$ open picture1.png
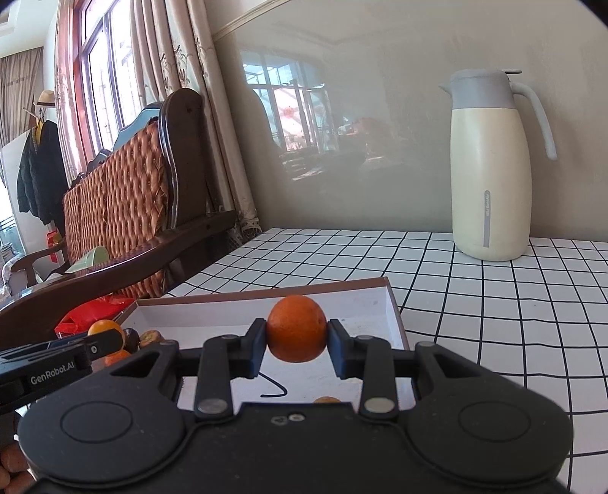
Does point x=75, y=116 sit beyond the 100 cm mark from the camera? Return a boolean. true
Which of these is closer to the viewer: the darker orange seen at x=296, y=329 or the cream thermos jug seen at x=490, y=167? the darker orange
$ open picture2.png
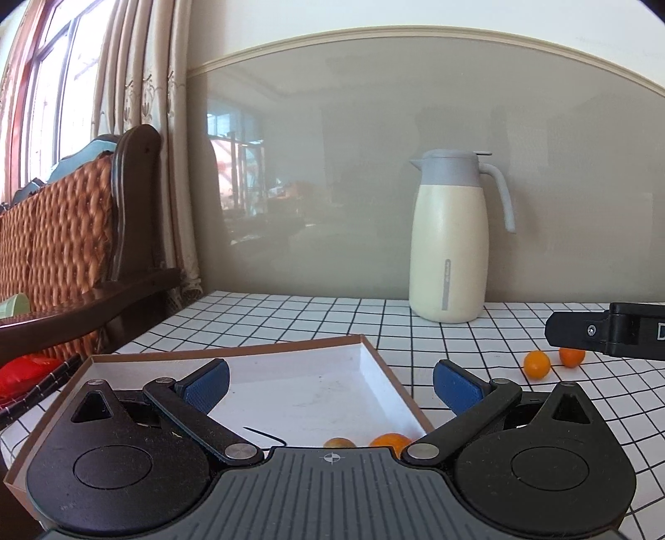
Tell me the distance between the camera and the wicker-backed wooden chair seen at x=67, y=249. 52.3 cm
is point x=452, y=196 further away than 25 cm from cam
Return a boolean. true
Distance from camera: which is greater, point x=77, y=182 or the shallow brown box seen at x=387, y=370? point x=77, y=182
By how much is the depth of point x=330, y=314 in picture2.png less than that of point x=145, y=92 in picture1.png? 14.1 cm
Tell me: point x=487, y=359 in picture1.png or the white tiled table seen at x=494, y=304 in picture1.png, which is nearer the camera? point x=487, y=359 in picture1.png
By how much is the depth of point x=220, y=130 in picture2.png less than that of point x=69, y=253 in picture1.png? 78.4 cm
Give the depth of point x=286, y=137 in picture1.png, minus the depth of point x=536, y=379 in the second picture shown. 30.4 cm
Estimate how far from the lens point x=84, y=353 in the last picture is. 50.5 cm
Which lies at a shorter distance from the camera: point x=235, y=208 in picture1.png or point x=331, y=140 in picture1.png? point x=331, y=140 in picture1.png
